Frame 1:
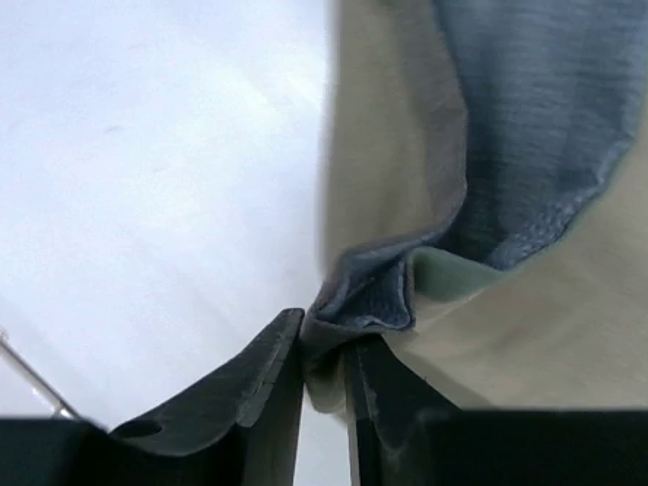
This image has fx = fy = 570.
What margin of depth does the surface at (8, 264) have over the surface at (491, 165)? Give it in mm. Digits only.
92

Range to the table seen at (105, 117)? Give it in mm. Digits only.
225

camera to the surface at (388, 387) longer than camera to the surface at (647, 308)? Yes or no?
no

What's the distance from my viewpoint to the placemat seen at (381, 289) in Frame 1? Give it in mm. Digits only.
156

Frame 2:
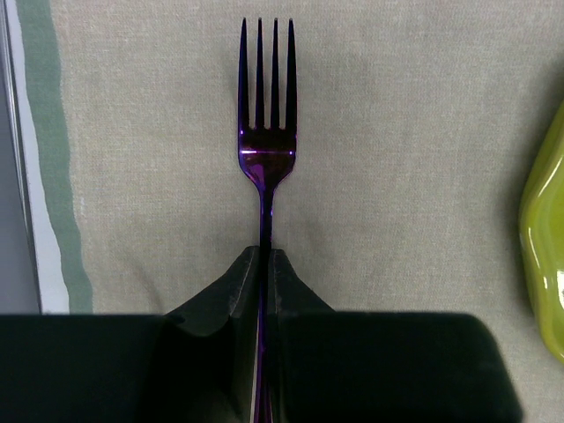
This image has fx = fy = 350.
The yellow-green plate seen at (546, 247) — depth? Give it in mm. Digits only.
128

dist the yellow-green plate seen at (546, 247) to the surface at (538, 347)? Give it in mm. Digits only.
54

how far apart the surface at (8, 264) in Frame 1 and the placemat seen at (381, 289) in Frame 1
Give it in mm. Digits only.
200

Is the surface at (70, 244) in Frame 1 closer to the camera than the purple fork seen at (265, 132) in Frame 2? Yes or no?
no

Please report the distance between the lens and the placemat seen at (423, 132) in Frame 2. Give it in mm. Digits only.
133

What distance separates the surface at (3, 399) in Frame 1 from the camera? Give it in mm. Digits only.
301

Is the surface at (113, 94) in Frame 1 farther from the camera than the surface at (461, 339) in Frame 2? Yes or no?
yes

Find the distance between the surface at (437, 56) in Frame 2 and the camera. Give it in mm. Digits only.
125

